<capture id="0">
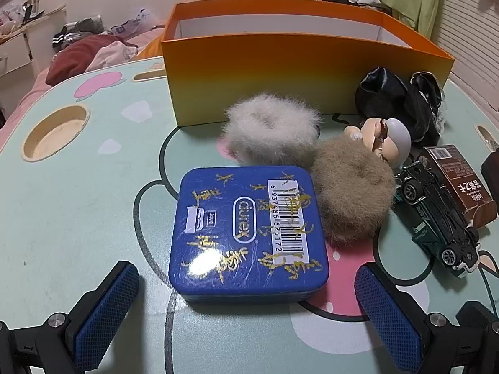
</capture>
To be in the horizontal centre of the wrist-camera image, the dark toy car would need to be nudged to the left.
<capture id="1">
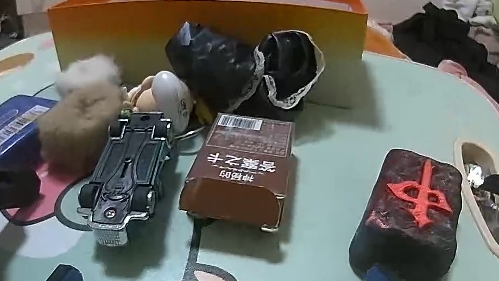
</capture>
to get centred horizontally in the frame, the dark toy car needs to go right.
